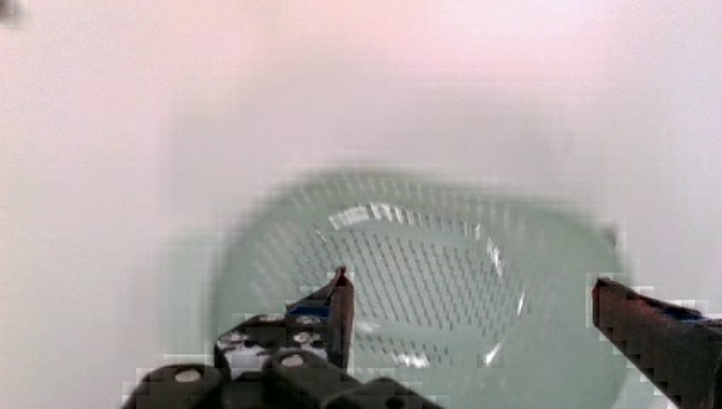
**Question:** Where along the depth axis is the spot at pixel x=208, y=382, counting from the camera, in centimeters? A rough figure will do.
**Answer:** 10 centimeters

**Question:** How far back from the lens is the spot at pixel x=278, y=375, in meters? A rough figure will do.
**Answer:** 0.10 meters

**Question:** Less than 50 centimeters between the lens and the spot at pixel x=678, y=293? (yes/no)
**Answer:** yes

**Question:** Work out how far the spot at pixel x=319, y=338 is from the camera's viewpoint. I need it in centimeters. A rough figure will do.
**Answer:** 12 centimeters

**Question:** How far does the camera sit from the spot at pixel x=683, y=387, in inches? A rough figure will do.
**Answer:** 5 inches

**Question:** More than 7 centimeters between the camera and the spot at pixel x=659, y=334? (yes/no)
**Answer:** yes

